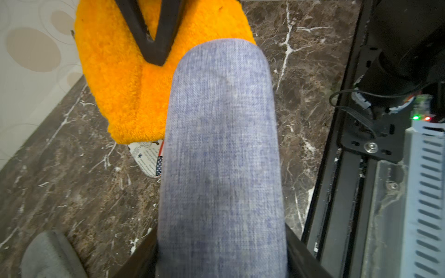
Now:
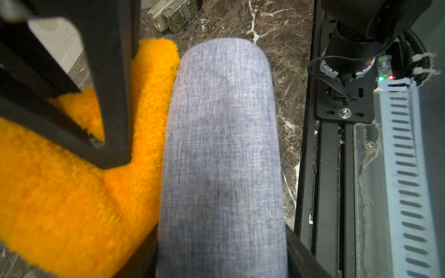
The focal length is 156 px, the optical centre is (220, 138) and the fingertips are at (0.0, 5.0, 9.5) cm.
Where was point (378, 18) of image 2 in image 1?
[415, 55]
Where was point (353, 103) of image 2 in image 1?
[381, 138]
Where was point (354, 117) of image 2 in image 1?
[380, 153]
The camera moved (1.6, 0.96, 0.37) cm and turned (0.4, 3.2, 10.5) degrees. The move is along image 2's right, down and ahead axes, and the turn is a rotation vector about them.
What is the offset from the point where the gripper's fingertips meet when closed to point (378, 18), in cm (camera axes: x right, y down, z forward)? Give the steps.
In image 1: (415, 55)
Lens distortion: small, but non-square pixels can throw off triangulation
Estimated depth: about 15.6 cm
Right of the camera: about 15.9 cm
Down from the camera: about -11.3 cm
From the fingertips = (right, down, depth) - fingertips = (15.9, -11.3, 15.6) - (0.0, 5.0, 9.5) = (15.9, -16.3, 6.1) cm
Between the fingers? no
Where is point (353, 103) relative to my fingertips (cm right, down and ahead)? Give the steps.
In image 1: (381, 138)
Lens distortion: small
Without the rotation = (381, 138) rotated by (-0.4, -3.2, -10.5) degrees = (362, 112)
Parallax in x = 362 - 353 = 9 px, too small to triangulate
Estimated depth: about 22.3 cm
Right of the camera: about 19.0 cm
Down from the camera: about -4.7 cm
From the fingertips = (right, down, depth) - fingertips = (19.0, -4.7, 22.3) - (0.0, 5.0, 9.5) = (19.0, -9.7, 12.8) cm
Between the fingers? no
